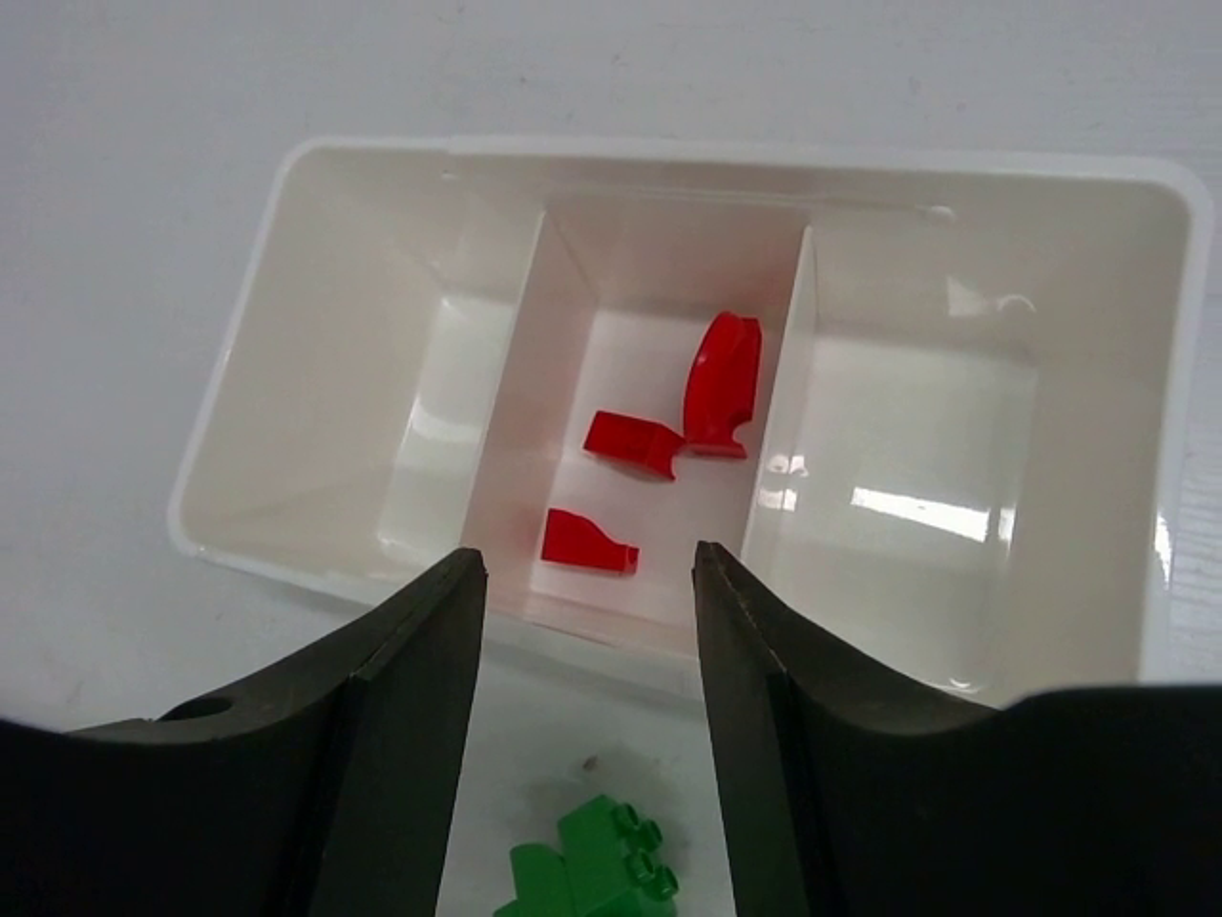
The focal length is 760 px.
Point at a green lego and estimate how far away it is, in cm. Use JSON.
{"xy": [608, 874], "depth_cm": 22.2}
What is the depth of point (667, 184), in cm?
21.7
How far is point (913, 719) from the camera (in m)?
0.065
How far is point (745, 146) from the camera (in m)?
0.201
